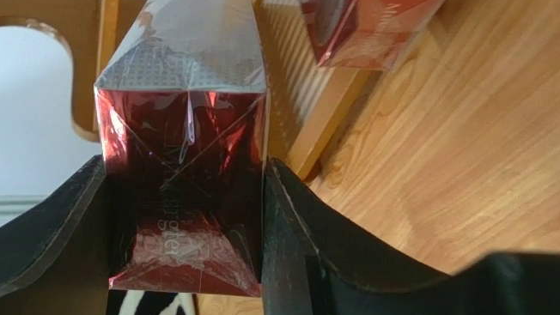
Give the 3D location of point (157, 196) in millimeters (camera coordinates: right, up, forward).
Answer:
(-29, -9, 127)

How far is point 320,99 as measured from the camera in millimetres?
351

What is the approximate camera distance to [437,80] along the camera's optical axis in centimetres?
27.5

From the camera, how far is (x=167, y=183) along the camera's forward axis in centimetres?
12.6

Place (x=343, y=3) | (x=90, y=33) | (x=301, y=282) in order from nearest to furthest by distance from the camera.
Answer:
(x=301, y=282), (x=343, y=3), (x=90, y=33)

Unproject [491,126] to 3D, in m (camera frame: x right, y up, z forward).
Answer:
(0.085, 0.013, 0.243)

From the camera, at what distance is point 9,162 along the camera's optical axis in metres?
0.931

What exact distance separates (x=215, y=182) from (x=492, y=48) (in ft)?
0.526

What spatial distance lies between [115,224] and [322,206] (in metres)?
0.052

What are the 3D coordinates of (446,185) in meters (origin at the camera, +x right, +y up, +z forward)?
(0.075, -0.012, 0.274)

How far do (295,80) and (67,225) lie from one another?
1.136 ft

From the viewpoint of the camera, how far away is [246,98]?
0.117 metres

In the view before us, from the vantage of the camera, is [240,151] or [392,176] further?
[392,176]

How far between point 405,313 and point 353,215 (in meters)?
0.318

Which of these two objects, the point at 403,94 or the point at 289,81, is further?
the point at 289,81

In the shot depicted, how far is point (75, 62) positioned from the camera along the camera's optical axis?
15.41 inches

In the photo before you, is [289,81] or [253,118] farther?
[289,81]

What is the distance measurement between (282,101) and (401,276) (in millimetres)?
363

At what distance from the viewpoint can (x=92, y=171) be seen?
0.124 meters

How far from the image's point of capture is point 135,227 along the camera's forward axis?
130mm

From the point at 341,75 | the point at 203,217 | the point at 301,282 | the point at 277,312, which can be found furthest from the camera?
the point at 341,75

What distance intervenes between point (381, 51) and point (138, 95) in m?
0.160

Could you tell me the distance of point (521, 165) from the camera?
230 mm
